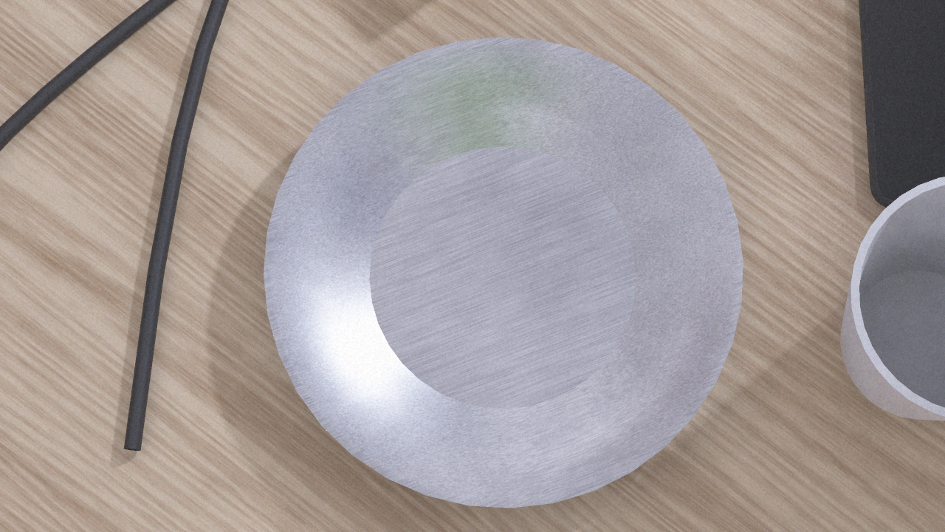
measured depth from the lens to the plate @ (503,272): 32.6 inches
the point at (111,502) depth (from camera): 32.0 inches
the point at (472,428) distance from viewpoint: 31.9 inches
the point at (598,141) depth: 32.7 inches
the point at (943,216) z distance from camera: 30.3 inches
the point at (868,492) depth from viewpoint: 32.0 inches
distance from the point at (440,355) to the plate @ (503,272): 1.6 inches
